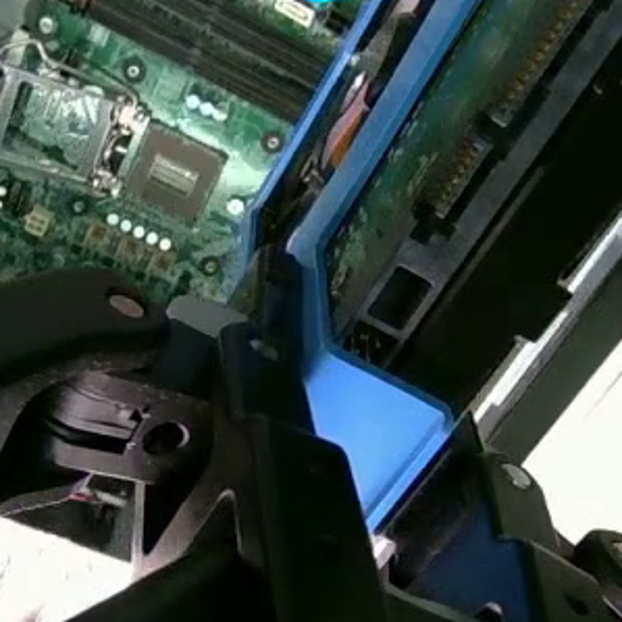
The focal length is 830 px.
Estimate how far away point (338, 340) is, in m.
0.142
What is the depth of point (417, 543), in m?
0.131
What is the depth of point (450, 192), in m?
0.126
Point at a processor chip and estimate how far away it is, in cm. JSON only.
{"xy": [175, 173], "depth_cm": 41.6}
